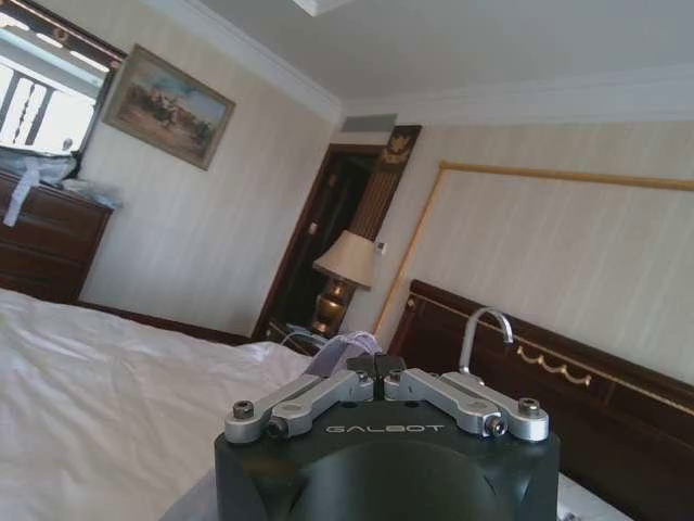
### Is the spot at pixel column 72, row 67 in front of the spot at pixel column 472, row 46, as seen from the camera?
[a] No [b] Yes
[a]

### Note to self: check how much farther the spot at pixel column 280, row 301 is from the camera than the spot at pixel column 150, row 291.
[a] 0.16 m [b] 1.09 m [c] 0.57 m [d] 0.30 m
[c]

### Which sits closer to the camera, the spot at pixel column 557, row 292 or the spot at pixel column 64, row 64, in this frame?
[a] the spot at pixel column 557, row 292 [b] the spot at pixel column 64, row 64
[a]

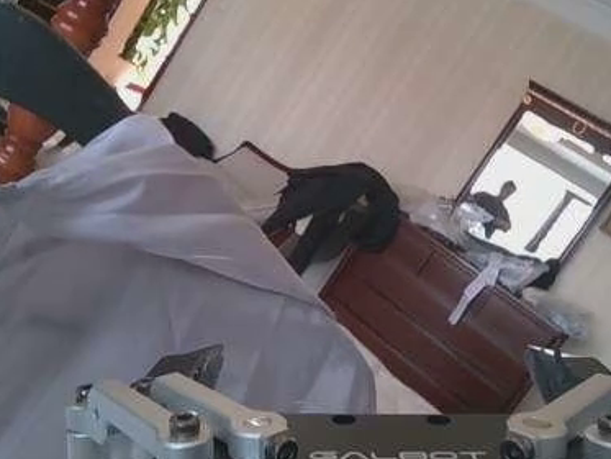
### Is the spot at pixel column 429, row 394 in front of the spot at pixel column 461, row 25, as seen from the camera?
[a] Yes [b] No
[a]

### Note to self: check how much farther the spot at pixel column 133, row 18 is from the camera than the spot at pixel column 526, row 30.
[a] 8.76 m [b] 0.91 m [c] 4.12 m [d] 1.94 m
[d]

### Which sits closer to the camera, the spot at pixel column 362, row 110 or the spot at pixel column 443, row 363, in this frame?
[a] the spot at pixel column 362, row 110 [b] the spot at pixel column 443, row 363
[b]

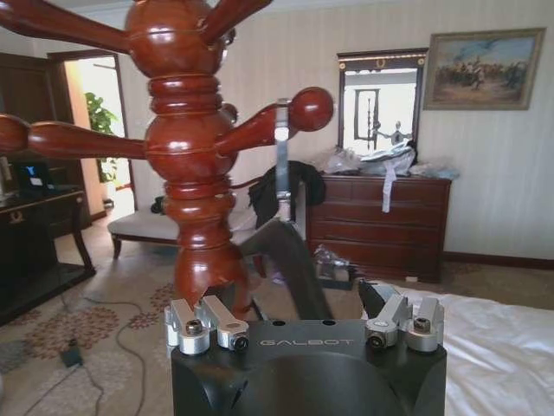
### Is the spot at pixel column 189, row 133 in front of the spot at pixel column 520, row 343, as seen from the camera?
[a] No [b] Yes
[b]

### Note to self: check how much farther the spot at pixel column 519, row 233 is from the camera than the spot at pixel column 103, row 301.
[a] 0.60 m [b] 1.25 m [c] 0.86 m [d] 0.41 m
[d]

